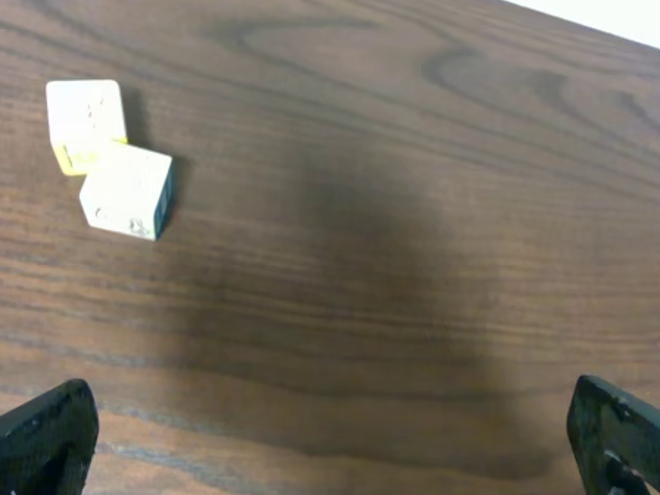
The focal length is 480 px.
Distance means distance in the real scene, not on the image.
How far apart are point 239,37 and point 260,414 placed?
0.21m

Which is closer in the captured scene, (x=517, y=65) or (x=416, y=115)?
(x=416, y=115)

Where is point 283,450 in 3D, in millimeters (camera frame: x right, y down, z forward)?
(-20, 88, 207)

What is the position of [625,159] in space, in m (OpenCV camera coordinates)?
(0.215, -0.064, 0.348)

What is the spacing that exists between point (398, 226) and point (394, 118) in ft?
0.24

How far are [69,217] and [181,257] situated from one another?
0.05 metres

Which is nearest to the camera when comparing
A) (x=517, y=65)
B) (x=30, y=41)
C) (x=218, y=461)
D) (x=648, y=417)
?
(x=648, y=417)

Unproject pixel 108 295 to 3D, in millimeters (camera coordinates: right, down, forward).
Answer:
(-98, 21, 209)

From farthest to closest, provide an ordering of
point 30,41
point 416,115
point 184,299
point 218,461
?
point 416,115 > point 30,41 > point 184,299 > point 218,461

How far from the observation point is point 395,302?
0.819ft

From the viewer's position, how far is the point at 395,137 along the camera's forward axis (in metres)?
0.29

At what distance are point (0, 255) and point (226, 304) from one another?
9.8cm

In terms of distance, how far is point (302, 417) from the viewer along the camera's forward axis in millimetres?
215

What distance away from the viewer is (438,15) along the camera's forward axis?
13.57 inches

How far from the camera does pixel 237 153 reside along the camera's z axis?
0.833 feet

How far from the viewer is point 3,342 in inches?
7.47

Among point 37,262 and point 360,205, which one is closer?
point 37,262

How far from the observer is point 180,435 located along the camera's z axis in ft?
0.65

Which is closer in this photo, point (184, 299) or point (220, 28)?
point (184, 299)

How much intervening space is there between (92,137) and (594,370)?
0.937 ft

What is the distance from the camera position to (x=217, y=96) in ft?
0.86

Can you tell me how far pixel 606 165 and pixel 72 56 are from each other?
34.6 centimetres

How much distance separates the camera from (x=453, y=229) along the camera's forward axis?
27.8cm
